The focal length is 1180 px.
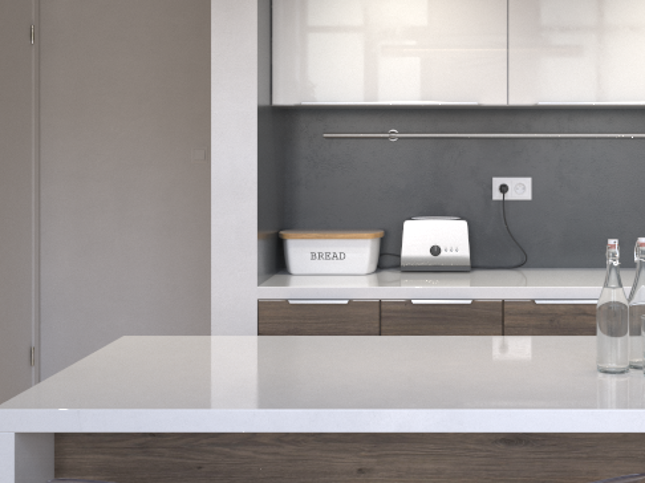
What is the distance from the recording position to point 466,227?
13.9ft

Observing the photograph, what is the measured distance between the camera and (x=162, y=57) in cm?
570

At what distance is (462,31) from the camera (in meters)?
4.03

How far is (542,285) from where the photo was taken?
12.5 feet

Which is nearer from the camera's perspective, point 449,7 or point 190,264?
point 449,7

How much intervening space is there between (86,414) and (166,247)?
3.68m

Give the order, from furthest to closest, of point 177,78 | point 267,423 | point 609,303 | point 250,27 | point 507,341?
point 177,78, point 250,27, point 507,341, point 609,303, point 267,423

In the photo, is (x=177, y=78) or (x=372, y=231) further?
(x=177, y=78)

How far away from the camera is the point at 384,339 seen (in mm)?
2809

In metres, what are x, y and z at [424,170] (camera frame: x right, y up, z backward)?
(0.38, 0.27, -4.41)

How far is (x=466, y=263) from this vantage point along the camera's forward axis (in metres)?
4.24

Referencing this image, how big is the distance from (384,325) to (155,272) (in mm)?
2167

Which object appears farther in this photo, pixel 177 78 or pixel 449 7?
pixel 177 78

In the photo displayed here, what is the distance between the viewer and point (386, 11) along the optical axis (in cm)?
406

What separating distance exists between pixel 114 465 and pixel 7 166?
3326 mm

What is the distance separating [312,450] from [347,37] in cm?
212

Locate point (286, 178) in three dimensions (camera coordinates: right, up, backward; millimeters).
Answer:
(-135, 238, -4469)

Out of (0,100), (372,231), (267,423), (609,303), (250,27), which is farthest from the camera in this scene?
(0,100)

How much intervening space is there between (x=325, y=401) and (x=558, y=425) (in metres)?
0.41

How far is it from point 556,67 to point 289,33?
0.94 meters

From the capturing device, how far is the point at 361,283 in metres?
3.97

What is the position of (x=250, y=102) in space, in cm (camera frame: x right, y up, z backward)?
(-23, 45, -386)

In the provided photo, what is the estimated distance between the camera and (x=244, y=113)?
3864 mm
